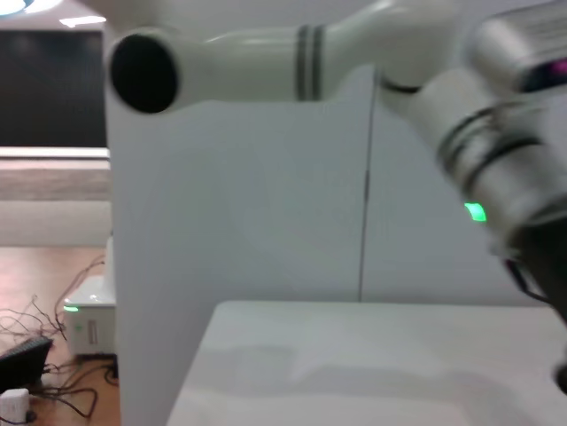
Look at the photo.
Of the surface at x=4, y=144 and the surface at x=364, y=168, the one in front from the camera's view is the surface at x=364, y=168.
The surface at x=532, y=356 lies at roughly 0.663 m from the camera.
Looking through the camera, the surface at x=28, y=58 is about 5.074 m away.
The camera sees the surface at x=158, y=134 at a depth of 0.767 m.
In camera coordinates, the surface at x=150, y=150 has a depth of 0.772 m.
